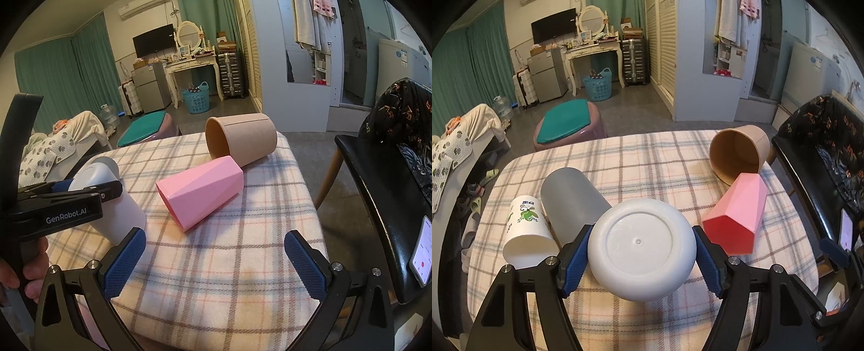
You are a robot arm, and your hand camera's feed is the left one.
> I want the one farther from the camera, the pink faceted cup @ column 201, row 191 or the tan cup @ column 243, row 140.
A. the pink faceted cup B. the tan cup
B.
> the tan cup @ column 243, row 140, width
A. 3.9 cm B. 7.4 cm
B.
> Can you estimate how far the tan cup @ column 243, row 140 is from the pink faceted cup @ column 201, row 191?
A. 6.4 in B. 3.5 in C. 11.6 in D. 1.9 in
B.
